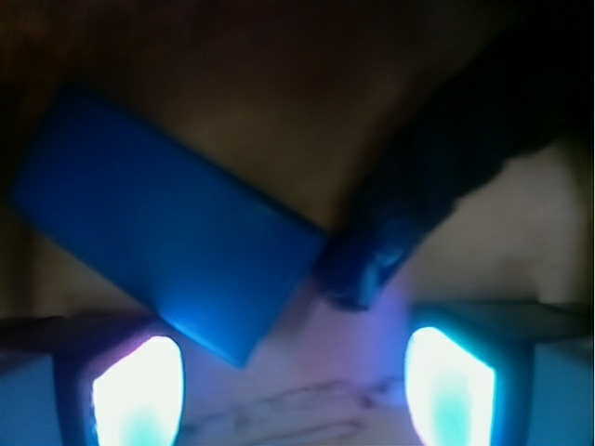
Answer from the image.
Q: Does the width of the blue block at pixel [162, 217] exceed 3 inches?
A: No
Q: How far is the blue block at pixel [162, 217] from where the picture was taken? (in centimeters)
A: 7.1
